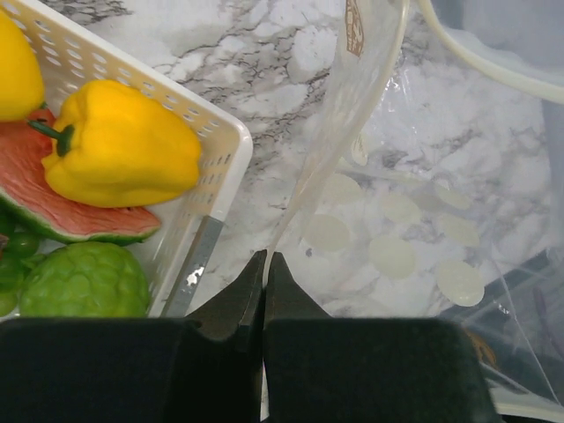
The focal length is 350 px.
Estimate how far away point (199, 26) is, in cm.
29.1
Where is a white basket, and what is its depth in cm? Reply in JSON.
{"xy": [73, 56], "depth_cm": 20.7}
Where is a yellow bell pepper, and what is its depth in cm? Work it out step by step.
Position in the image: (124, 153)
Opposite edges: (43, 166), (185, 124)
Size in pixels = sqrt((185 - 43)**2 + (166 - 124)**2) = 148 px
Real size ~ 9.0 cm
Distance = focal length * real size / size in pixels = 350 * 9.0 / 148 = 21.3 cm
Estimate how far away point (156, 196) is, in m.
0.244
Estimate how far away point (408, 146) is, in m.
0.391
